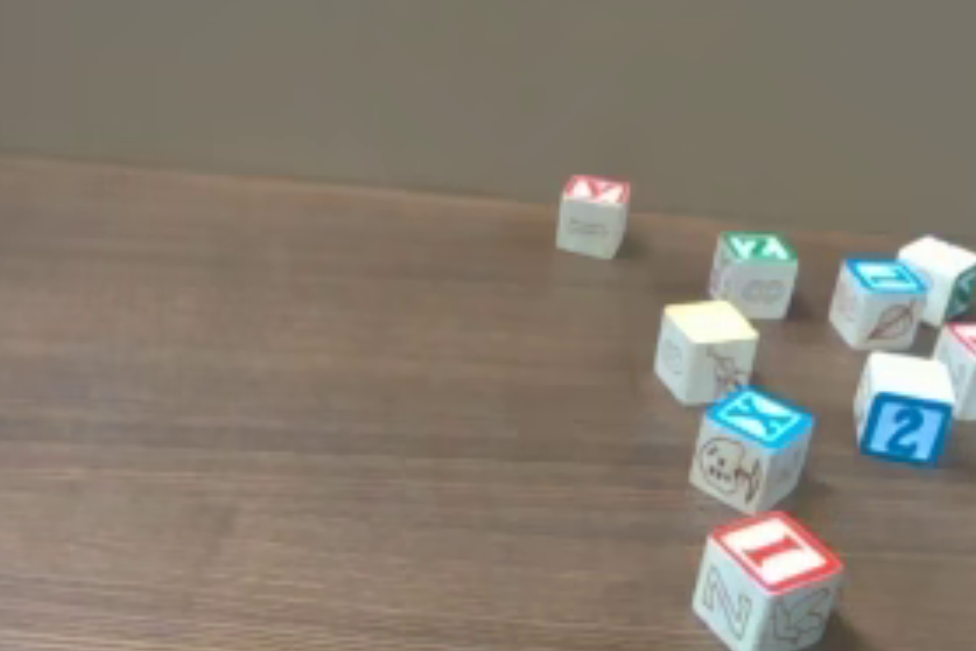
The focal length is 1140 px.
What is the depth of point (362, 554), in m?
0.365
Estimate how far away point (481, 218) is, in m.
0.596
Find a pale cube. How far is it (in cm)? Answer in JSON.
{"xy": [771, 572], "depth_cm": 33.0}
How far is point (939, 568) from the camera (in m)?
0.386
